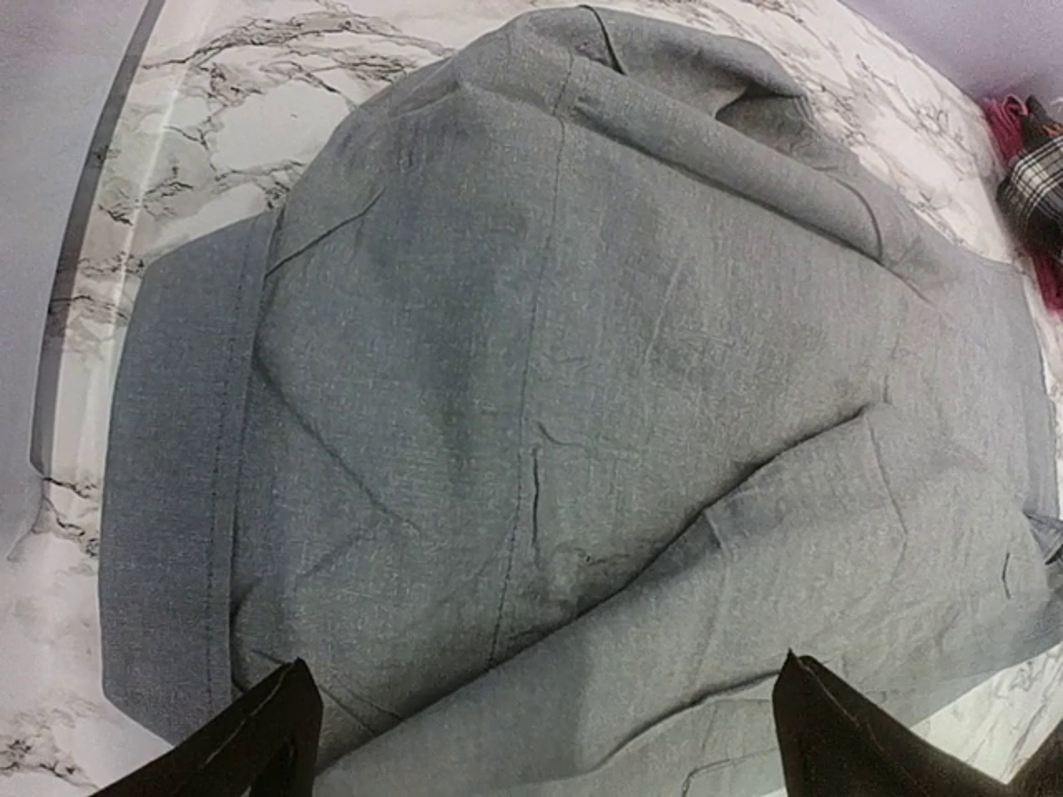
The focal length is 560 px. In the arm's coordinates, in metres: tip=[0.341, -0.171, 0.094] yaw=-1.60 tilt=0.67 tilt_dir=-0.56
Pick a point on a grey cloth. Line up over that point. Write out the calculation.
Grey cloth: at (577, 283)
Going straight down, the gripper lands at: (460, 620)
Error right in the image ≈ 0.036 m
Error up in the image ≈ 0.103 m
Image right, in the arm's axes = (cos(yaw), sin(yaw)) = (cos(-1.60), sin(-1.60)) = (-0.029, -1.000)
Image up, in the arm's axes = (-sin(yaw), cos(yaw)) = (1.000, -0.029)
Move = error right × image right + error up × image up = 0.036 × (-0.029, -1.000) + 0.103 × (1.000, -0.029) = (0.102, -0.039) m
Target = tip + move = (0.341, -0.171) + (0.102, -0.039) = (0.443, -0.210) m
Length of the move = √(0.102² + (-0.039)²) = 0.109 m
Lined up before the move (within 0.02 m)? 0.109 ≥ 0.02, so no
